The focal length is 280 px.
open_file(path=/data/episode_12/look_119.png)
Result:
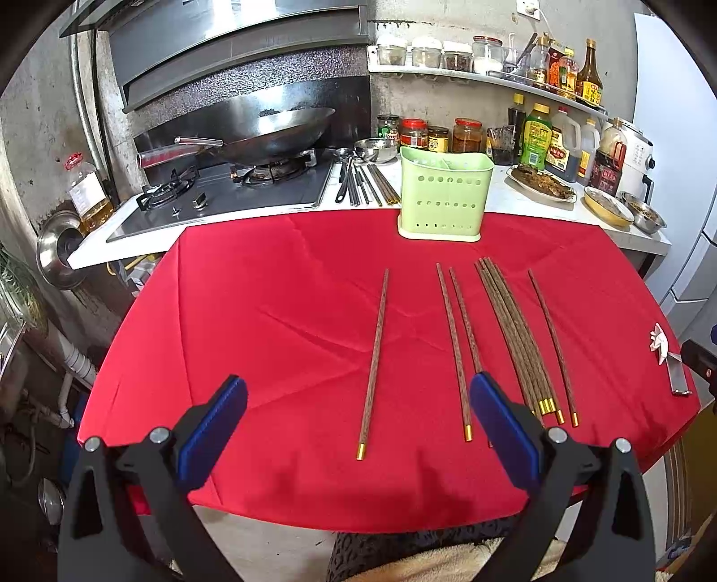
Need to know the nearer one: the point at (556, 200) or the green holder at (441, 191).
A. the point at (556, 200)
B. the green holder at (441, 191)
B. the green holder at (441, 191)
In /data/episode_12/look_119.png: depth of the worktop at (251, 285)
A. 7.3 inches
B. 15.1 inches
B. 15.1 inches
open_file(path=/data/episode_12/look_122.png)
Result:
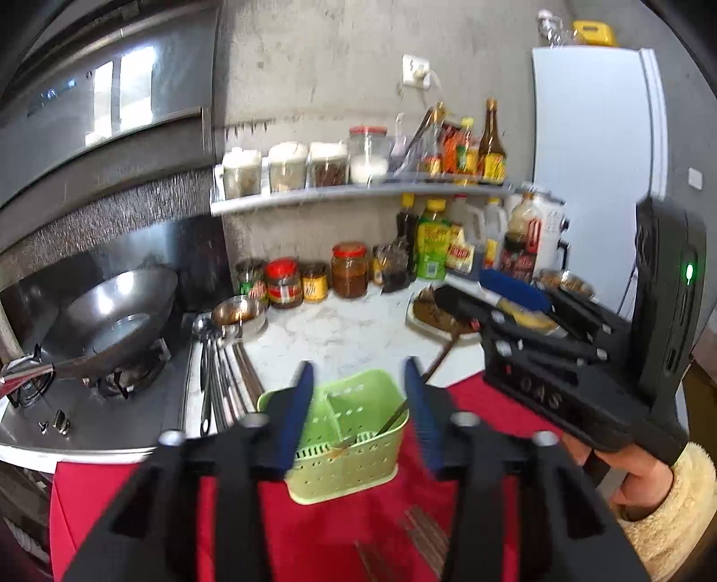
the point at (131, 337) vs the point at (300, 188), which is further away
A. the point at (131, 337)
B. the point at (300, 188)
B. the point at (300, 188)
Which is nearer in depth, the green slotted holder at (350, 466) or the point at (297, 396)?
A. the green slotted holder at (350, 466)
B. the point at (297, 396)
B. the point at (297, 396)
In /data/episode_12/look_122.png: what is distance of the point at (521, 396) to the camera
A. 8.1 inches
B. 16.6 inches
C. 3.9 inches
C. 3.9 inches
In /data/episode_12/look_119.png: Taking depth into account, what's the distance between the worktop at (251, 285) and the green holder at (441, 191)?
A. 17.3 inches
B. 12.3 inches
B. 12.3 inches
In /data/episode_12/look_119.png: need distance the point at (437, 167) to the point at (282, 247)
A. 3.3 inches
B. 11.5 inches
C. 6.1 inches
B. 11.5 inches
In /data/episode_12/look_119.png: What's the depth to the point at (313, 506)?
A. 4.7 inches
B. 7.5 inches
B. 7.5 inches
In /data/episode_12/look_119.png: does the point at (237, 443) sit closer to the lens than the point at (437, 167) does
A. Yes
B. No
A. Yes
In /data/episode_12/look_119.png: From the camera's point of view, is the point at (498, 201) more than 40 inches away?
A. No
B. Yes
A. No
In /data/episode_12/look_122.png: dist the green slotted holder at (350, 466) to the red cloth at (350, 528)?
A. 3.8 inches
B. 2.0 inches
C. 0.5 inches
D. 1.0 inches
A. 3.8 inches
